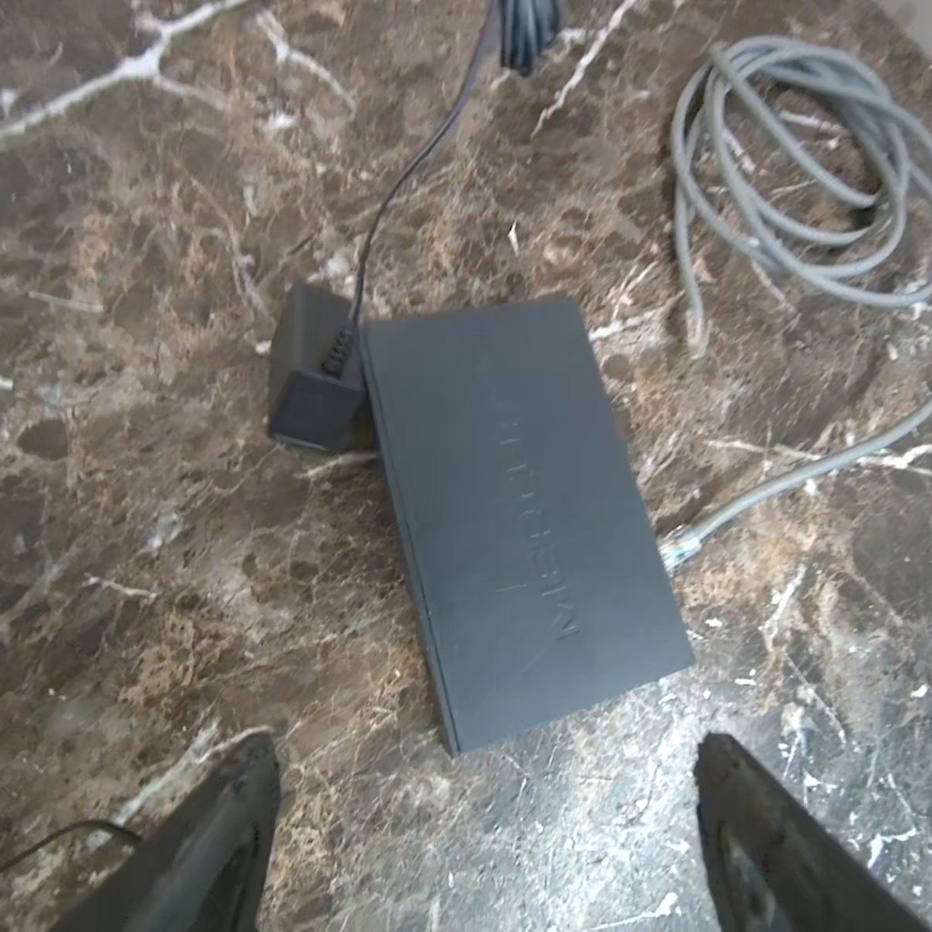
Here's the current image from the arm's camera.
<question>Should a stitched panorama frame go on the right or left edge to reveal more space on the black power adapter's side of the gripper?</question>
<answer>left</answer>
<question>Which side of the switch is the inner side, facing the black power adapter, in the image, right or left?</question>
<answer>left</answer>
